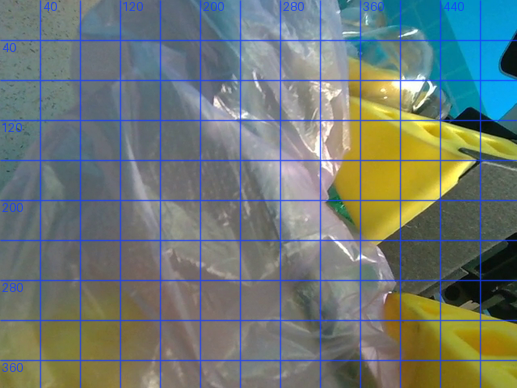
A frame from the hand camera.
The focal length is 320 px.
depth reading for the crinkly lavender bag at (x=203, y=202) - 6.5 cm
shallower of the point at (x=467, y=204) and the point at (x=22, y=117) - the point at (x=467, y=204)
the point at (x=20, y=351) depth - 6.0 cm
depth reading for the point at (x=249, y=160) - 6.4 cm
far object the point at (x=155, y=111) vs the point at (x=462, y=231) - the point at (x=462, y=231)
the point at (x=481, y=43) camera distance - 42.6 cm
